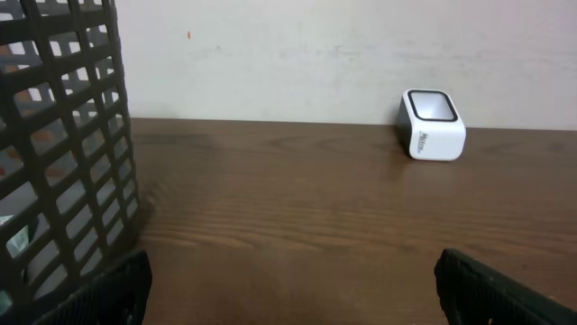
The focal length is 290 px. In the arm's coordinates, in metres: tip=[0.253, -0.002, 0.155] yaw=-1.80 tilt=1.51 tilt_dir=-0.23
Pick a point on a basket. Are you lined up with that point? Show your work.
Basket: pixel (91, 222)
Going straight down, the gripper lands: below the image
Gap right in the image ≈ -0.154 m
Gap up in the image ≈ 0.110 m
Image right, in the arm's axes = (cos(yaw), sin(yaw)) = (cos(-1.80), sin(-1.80)) = (-0.227, -0.974)
Image up, in the arm's axes = (-sin(yaw), cos(yaw)) = (0.974, -0.227)
Move = gap right * image right + gap up * image up = -0.154 * (-0.227, -0.974) + 0.110 * (0.974, -0.227) = (0.142, 0.125) m
New position = tip + move = (0.253, -0.002) + (0.142, 0.125) = (0.395, 0.123) m
Length of the move = sqrt(0.142^2 + 0.125^2) = 0.189 m
Lined up (within 0.02 m)? 0.189 >= 0.02, so no
